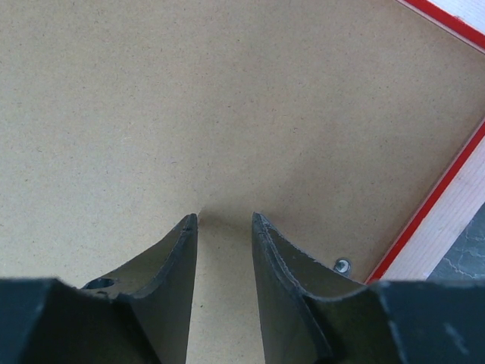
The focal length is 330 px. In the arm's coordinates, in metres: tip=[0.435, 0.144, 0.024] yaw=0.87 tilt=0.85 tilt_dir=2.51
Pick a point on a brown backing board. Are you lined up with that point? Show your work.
Brown backing board: pixel (113, 115)
Where the gripper would land, going straight down: (225, 218)
Error right in the image ≈ -0.054 m
Error up in the image ≈ 0.049 m
Image right, in the arm's axes = (cos(yaw), sin(yaw)) = (cos(0.87), sin(0.87)) = (0.645, 0.764)
Image up, in the arm's axes = (-sin(yaw), cos(yaw)) = (-0.764, 0.645)
Move = error right × image right + error up × image up = -0.054 × (0.645, 0.764) + 0.049 × (-0.764, 0.645) = (-0.072, -0.010) m
Target = tip + move = (0.435, 0.144) + (-0.072, -0.010) = (0.363, 0.134) m
Length of the move = √((-0.072)² + (-0.010)²) = 0.073 m
Lined up (within 0.02 m)? 0.073 ≥ 0.02, so no
